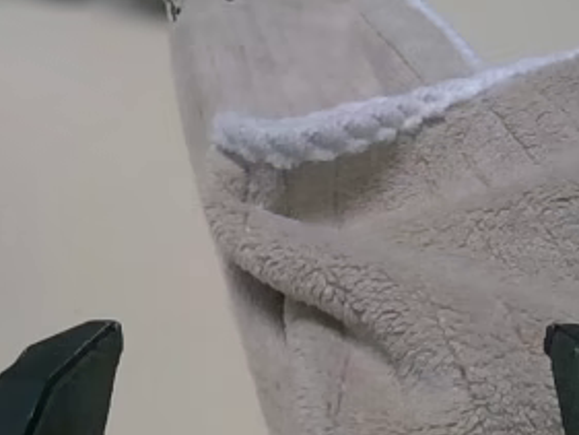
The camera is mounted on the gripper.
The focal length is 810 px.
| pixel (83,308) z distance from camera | 198 mm |
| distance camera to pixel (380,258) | 180 mm |
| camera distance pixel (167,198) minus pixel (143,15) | -108 mm |
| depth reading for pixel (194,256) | 217 mm |
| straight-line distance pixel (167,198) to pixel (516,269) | 105 mm |
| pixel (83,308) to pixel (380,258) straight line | 75 mm |
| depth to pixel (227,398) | 178 mm |
